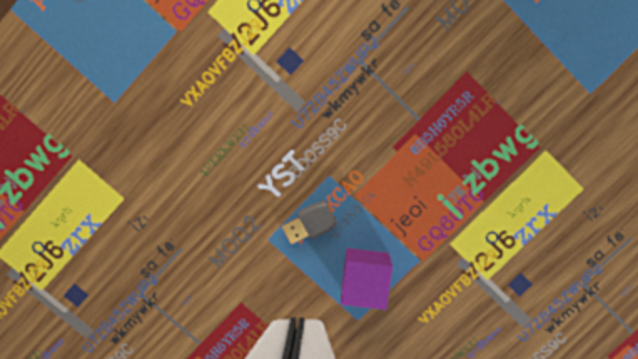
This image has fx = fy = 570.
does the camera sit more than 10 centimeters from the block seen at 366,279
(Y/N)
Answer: Y
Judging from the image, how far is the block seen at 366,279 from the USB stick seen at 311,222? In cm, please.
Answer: about 4.7 centimeters
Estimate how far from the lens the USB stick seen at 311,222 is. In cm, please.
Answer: about 33.2 centimeters
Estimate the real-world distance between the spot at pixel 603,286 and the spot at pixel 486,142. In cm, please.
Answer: about 11.8 centimeters
